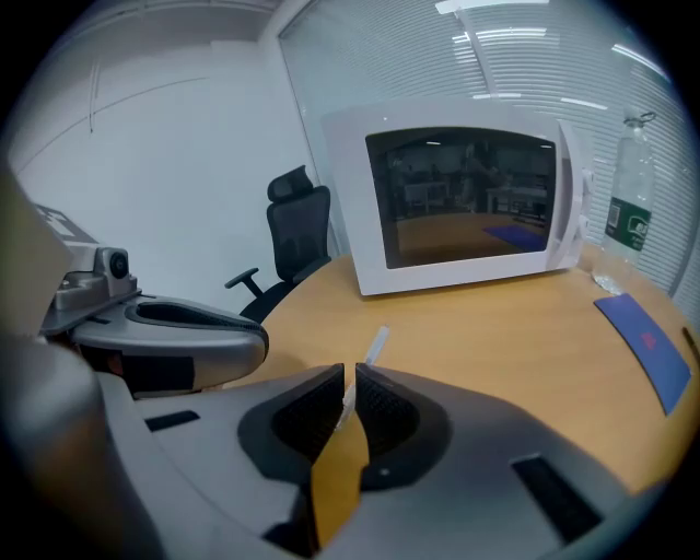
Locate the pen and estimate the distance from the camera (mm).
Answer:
(374, 346), 188 mm

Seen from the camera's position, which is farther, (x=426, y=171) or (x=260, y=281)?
(x=260, y=281)

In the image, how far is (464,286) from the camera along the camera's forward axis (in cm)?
23.4

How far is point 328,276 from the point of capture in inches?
14.69

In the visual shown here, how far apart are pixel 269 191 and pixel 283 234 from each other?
32.1 cm

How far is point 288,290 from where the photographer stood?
102.6 centimetres

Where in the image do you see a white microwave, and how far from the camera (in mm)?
[470,197], 155 mm

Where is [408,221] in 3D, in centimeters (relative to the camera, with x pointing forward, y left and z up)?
(18.2, -7.0, 7.3)

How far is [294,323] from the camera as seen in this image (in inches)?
10.19

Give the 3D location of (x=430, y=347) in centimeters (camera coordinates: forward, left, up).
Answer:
(16.6, -9.0, -7.2)

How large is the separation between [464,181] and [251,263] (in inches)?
48.98

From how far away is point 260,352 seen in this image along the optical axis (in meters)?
0.083

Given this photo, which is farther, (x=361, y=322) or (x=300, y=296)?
(x=300, y=296)

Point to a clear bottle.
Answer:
[629,182]

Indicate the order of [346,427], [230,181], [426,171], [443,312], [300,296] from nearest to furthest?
[346,427]
[426,171]
[443,312]
[300,296]
[230,181]

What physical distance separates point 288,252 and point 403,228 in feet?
3.286

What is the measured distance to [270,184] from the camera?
3.155 ft

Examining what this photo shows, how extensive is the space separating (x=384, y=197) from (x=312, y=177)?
1.160 meters

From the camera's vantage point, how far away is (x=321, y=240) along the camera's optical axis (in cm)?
93.4

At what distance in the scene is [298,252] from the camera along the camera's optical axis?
1025 mm
